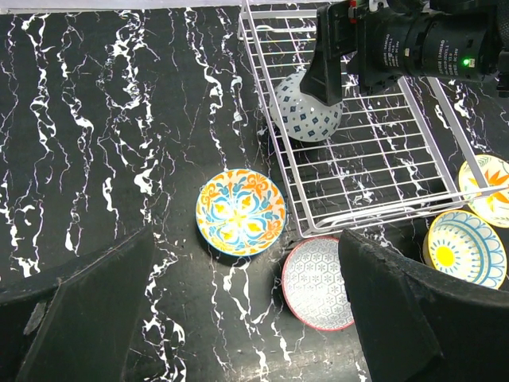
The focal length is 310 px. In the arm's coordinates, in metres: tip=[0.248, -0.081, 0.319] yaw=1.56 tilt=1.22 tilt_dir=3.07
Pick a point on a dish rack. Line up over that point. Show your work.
Dish rack: pixel (380, 171)
Where the gripper would land: (213, 281)
Error right in the image ≈ 0.275 m
Error up in the image ≈ 0.183 m
Image right, in the arm's axes = (cos(yaw), sin(yaw)) = (cos(1.56), sin(1.56)) = (0.011, 1.000)
Image up, in the arm's axes = (-sin(yaw), cos(yaw)) = (-1.000, 0.011)
Move = error right × image right + error up × image up = 0.275 × (0.011, 1.000) + 0.183 × (-1.000, 0.011) = (-0.180, 0.277) m
Target = tip + move = (0.248, -0.081) + (-0.180, 0.277) = (0.068, 0.196) m
Distance to move = √((-0.180)² + 0.277²) = 0.330 m
Already lined up (within 0.02 m)? 0.330 ≥ 0.02, so no
